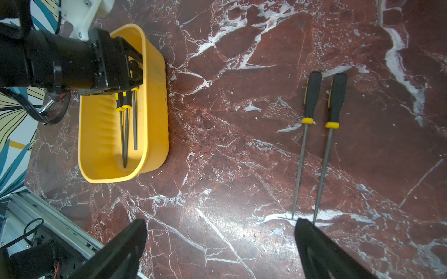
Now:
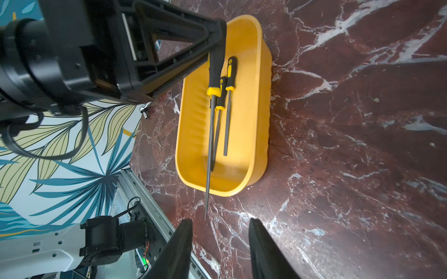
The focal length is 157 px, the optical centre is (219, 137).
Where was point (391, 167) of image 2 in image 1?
[240, 135]
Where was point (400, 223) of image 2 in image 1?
[246, 170]
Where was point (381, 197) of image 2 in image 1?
[237, 156]
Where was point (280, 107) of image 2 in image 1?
[178, 102]
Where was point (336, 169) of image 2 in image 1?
[214, 143]
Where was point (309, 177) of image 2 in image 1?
[199, 153]
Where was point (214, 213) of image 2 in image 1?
[131, 205]
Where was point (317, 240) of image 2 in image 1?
[207, 198]
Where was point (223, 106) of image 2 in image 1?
[130, 105]
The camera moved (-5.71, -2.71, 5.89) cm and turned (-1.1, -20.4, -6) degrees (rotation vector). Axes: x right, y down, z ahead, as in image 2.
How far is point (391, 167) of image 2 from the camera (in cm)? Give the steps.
Same point in image 1: (240, 135)
Lens distortion: small
Without the rotation = (240, 135) rotated by (1.1, 20.4, 6) degrees = (303, 137)
Disparity in x = 303 − 391 = -88 px
Pixels from centre = 303 − 219 = 84 px
Depth = (focal length × move right − pixels from centre × move ahead) ÷ disparity = (157 × (-5.71) − 84 × 5.89) ÷ (-88) = (-896.47 − 494.76) ÷ (-88) = -1391.23 ÷ (-88) = 15.8 cm
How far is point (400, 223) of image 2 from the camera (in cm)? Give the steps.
Same point in image 1: (246, 170)
Lens distortion: small, but non-square pixels can throw off triangulation
Estimated depth ≈ 14.8 cm
